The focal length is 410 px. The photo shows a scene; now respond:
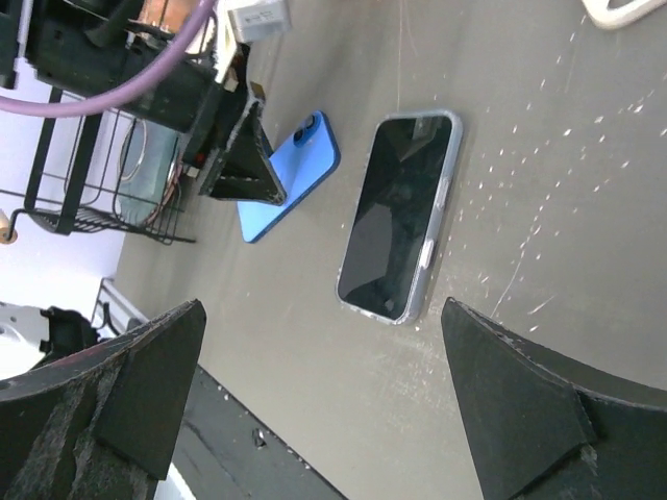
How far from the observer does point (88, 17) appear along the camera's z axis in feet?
0.849

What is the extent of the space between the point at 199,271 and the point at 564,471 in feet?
1.598

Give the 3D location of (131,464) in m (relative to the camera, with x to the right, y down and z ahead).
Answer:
(-0.047, 0.049, 0.093)

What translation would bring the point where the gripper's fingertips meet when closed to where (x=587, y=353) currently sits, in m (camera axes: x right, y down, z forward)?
(0.131, 0.030, 0.054)

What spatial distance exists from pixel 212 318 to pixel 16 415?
16.73 inches

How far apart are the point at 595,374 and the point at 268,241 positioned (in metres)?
0.354

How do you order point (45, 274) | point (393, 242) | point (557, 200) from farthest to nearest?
point (45, 274), point (393, 242), point (557, 200)

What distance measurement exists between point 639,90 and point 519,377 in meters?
0.198

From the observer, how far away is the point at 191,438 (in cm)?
44.5

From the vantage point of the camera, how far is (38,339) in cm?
43.3

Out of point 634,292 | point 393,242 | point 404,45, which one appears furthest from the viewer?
point 404,45

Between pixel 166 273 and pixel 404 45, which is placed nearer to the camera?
pixel 404 45

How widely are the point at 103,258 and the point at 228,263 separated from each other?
0.448 meters

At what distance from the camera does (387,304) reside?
285 mm

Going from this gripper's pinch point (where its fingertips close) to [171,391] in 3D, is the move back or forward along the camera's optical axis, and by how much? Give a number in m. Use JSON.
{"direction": "back", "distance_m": 0.033}

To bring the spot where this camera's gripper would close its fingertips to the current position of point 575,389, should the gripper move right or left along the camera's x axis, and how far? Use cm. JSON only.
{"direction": "right", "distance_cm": 4.8}

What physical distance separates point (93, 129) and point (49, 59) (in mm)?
171

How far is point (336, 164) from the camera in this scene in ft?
1.175

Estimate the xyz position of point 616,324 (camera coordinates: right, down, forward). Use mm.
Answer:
(138, 35, 197)

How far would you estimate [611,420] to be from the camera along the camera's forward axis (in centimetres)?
6.1

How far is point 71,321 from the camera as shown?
48.2 cm

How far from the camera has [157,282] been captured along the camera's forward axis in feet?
1.968

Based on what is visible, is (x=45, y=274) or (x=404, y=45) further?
(x=45, y=274)

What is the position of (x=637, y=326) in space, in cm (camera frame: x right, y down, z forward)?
(14.4, 3.5, 19.1)

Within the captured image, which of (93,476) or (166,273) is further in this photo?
(166,273)

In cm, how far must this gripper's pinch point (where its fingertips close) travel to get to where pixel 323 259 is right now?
20.5

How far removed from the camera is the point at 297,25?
447mm
